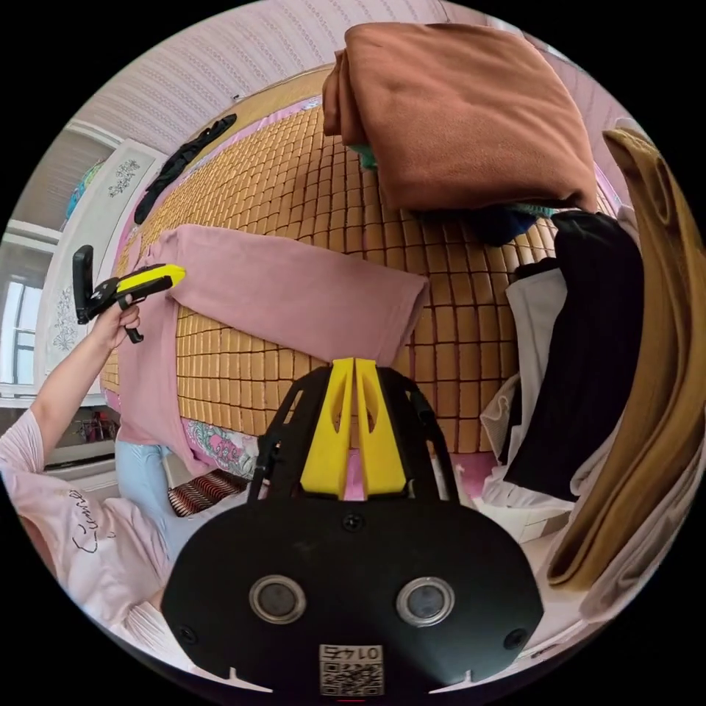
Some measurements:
Query: Camera distance of the point at (383, 301)?
Result: around 21.7 centimetres
Query: what is distance of the point at (411, 359) to the camera
Result: around 20.8 centimetres
Query: Is the point at (456, 415) further back in the scene than the point at (260, 234)? Reply YES or NO.
Result: NO
Query: Can you tell if the point at (240, 532) is closer to the camera than the point at (406, 462)? Reply YES or NO.
Result: YES
Query: Distance of the point at (180, 334) from the lens?
Result: around 32.7 centimetres
